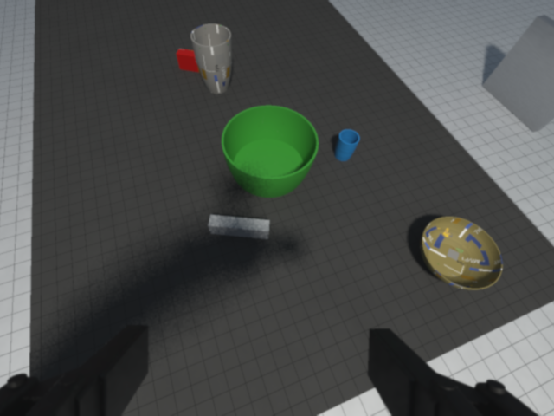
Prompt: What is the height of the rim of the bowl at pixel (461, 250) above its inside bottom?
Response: 3 cm

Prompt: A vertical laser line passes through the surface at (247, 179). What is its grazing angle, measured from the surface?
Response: 5 degrees

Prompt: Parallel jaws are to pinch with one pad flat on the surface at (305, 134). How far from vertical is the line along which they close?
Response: 84 degrees

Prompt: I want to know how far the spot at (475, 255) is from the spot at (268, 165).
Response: 33 cm

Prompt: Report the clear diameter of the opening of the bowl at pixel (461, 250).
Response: 10 cm

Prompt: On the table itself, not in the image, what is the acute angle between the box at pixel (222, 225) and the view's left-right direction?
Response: 4 degrees

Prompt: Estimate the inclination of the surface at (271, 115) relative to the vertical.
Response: 5 degrees

